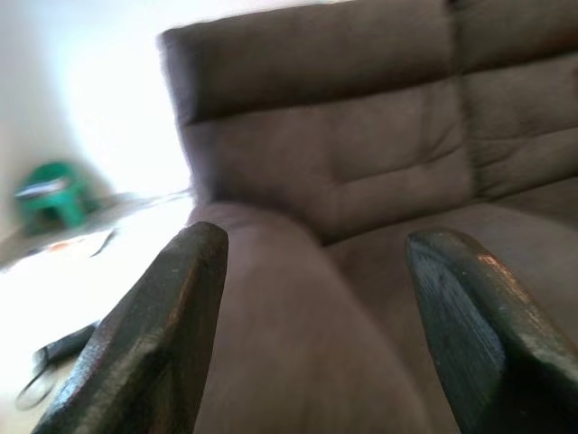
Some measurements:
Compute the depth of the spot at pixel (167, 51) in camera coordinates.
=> ~826 mm.
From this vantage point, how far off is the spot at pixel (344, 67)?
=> ~828 mm.
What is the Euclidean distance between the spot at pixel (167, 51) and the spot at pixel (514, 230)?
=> ~843 mm.
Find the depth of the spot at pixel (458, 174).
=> ~888 mm.
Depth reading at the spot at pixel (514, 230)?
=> ~737 mm.
